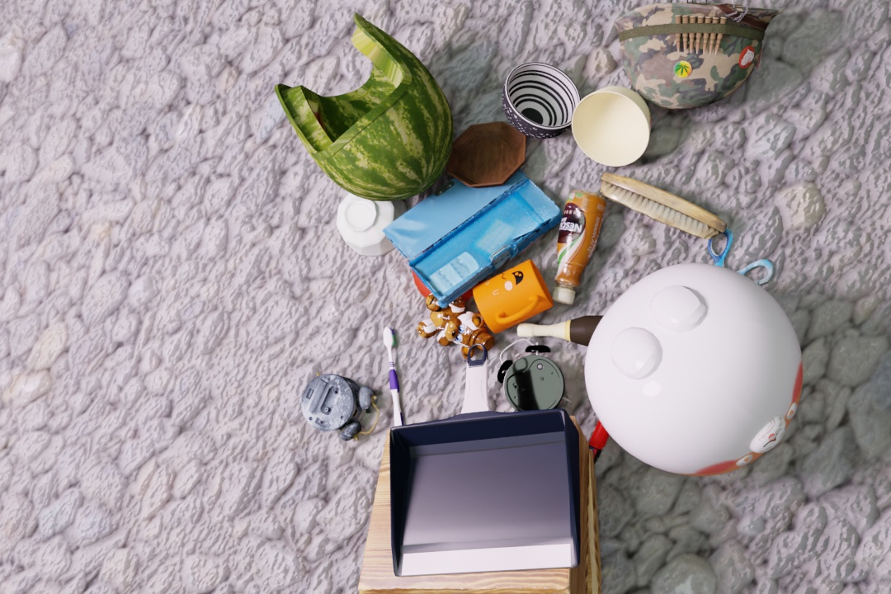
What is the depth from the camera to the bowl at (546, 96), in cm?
115.4
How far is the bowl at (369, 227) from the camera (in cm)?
120.6
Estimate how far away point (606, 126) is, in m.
1.084
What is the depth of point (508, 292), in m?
1.068
